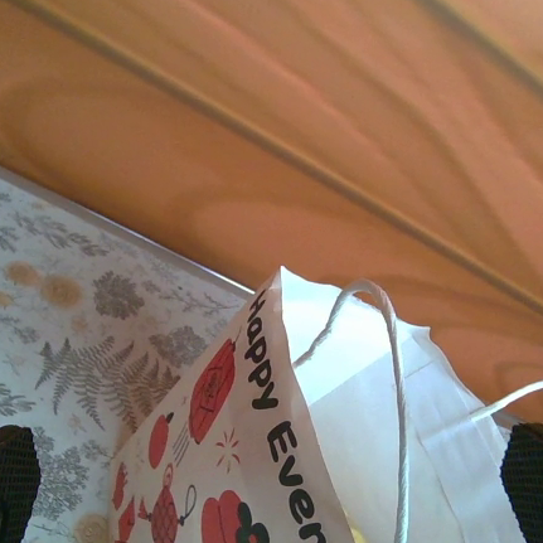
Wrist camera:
> Work out where to send the fingers, relative to themselves, to reach the bag near column 237, row 484. Use mm. Digits only. Count left and down and forward as positive.
(14, 111, 88)
